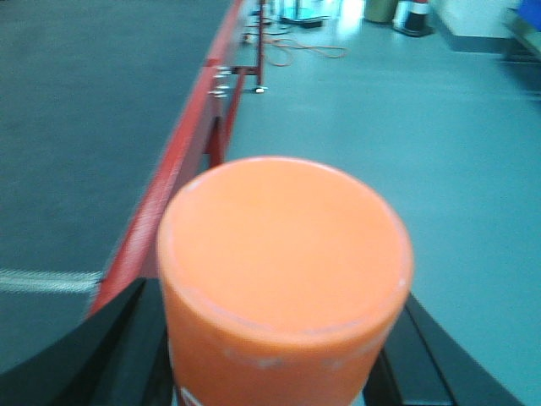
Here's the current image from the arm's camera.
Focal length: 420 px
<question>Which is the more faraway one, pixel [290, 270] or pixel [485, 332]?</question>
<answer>pixel [485, 332]</answer>
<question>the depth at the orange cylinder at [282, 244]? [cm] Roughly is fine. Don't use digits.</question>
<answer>eight centimetres</answer>
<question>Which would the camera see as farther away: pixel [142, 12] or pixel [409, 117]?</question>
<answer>pixel [409, 117]</answer>
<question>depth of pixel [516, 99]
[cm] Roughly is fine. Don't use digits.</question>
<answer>two hundred thirty-two centimetres</answer>
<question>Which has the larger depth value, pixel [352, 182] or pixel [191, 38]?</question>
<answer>pixel [191, 38]</answer>
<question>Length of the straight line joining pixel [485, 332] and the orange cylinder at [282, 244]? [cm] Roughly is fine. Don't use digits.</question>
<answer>one hundred forty-three centimetres</answer>
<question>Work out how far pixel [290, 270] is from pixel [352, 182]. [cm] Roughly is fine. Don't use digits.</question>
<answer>three centimetres</answer>
